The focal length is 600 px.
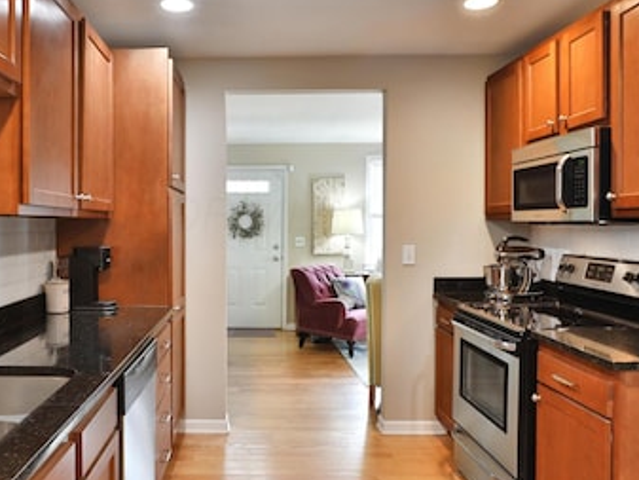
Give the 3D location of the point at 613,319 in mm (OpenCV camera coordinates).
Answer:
(1285, 349, 2976)

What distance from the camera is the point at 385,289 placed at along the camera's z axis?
387 centimetres

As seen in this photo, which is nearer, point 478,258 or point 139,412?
point 139,412

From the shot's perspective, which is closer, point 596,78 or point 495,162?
point 596,78

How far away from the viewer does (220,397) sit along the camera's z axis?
3.75 metres

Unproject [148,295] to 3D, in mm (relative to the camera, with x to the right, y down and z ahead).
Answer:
(-894, 287, 3058)

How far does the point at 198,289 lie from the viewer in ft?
12.2

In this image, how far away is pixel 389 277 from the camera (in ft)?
12.7

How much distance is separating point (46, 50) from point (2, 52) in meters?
0.42

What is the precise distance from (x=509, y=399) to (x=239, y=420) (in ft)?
6.18

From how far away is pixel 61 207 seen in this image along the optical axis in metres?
2.14

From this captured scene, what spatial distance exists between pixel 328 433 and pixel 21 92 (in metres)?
2.83

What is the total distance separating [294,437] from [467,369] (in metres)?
1.17

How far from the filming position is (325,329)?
6332mm

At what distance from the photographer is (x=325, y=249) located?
7447 mm

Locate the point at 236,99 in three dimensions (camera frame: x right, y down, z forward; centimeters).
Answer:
(-70, -116, 489)

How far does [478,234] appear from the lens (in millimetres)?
3929

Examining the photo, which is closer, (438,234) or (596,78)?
(596,78)

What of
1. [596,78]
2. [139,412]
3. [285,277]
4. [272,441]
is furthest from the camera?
[285,277]

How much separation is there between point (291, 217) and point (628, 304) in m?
4.85

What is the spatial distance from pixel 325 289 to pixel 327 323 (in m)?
0.44

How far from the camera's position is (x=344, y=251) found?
7.46 metres

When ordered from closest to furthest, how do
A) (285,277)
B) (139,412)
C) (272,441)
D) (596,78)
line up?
(139,412), (596,78), (272,441), (285,277)
